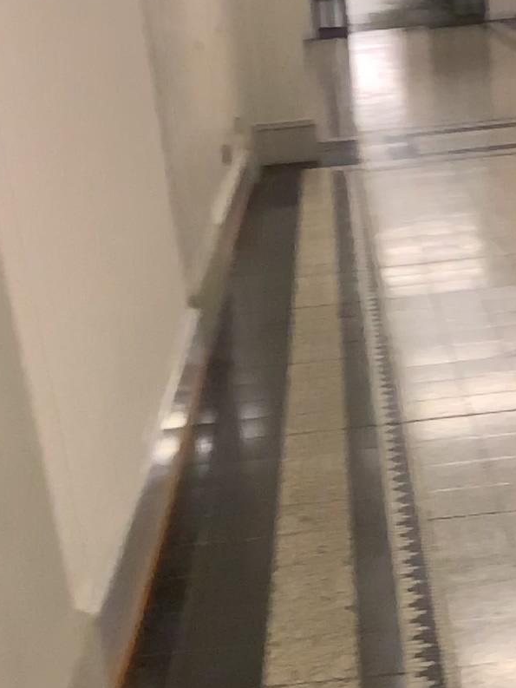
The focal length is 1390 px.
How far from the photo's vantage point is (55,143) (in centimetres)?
310

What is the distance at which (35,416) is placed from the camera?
2.50 meters

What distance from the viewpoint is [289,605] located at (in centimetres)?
320

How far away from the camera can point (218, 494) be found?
394 cm

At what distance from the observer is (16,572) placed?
2.25m

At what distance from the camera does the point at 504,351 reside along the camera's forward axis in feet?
15.9

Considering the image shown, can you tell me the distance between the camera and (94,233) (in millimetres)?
3419
